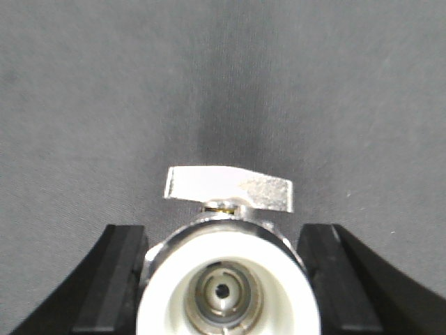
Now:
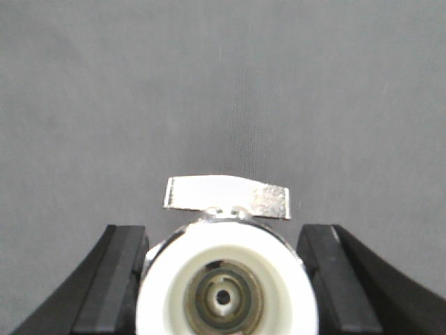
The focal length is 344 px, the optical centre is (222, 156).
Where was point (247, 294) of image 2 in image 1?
moved
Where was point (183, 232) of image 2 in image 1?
moved
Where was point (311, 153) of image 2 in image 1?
[365, 116]
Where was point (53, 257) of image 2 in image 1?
[31, 261]
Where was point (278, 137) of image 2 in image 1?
[320, 93]
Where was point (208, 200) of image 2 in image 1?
moved
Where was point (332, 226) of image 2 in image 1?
on the gripper
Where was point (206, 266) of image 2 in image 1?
moved
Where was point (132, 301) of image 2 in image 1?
on the gripper
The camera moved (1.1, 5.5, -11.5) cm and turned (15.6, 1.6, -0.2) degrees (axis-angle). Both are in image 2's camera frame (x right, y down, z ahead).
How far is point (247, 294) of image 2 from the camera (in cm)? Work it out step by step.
Match in image 1: it moved, so can't triangulate
Depth: about 10.3 cm
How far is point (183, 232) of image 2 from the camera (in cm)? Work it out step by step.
Match in image 1: it moved, so can't triangulate
Depth: about 10.1 cm
